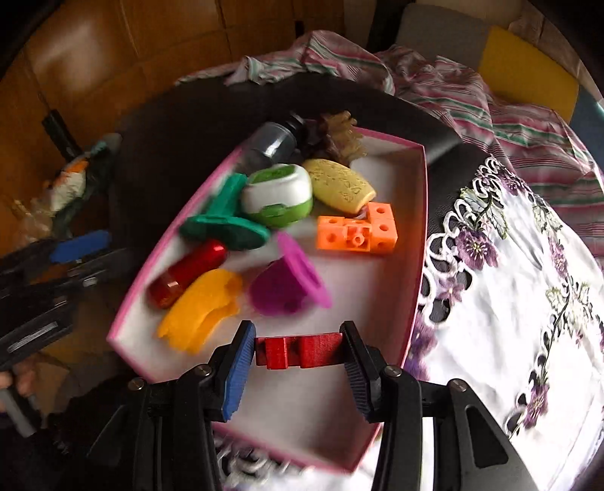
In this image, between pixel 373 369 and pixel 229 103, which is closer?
pixel 373 369

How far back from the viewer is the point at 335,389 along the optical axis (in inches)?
5.22

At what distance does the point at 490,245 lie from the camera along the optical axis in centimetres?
18.0

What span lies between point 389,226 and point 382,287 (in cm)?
4.6

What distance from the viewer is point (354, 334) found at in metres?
0.103

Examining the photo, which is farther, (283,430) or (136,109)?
(136,109)

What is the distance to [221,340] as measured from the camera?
0.152m

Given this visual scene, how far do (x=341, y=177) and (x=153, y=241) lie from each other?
0.196m

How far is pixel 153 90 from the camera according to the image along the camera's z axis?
0.580m

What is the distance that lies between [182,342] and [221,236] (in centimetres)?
8.0

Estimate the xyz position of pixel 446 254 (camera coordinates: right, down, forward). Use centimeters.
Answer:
(13.4, -0.8, 17.7)

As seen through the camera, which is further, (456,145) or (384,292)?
(456,145)

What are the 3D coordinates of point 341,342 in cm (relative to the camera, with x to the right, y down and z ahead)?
(2.1, 3.7, 10.5)

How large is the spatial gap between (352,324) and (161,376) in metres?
0.142

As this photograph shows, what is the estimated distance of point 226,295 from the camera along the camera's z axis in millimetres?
150

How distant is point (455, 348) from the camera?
14.0 cm

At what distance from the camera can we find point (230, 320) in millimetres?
158

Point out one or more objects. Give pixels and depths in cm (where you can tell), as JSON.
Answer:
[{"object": "red shiny tube", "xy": [187, 274], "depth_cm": 15.4}, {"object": "pink box", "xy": [421, 241]}, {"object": "grey cup", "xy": [273, 141], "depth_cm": 19.8}, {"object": "red block", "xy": [300, 351], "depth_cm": 10.3}, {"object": "green spool", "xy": [226, 221], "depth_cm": 15.4}, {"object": "brown hair clip", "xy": [336, 138], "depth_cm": 18.0}]
